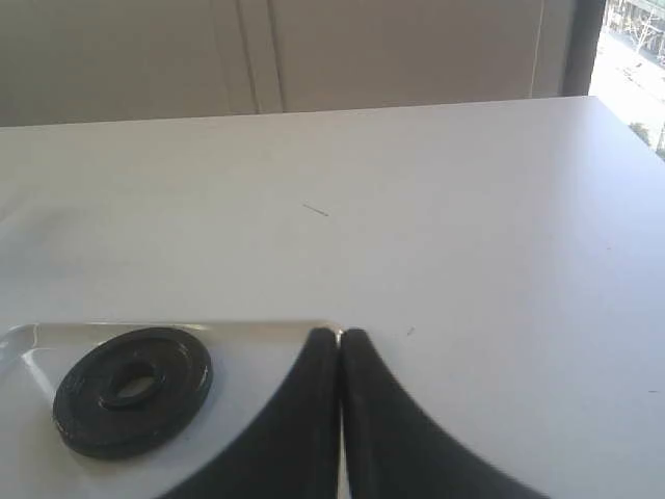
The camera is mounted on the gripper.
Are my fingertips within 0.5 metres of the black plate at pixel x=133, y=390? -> Yes.
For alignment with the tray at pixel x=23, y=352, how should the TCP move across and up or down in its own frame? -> To center the tray at pixel x=23, y=352 on the tool axis, the gripper moves 0.210 metres left and 0.131 metres down.
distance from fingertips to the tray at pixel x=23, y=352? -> The distance from the fingertips to the tray at pixel x=23, y=352 is 0.320 metres.
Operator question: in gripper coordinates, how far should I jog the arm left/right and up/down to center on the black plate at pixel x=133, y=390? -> In the end effector's frame, pointing the fingers straight at the black plate at pixel x=133, y=390 calls for a shift of 0.124 metres left and 0.137 metres down.
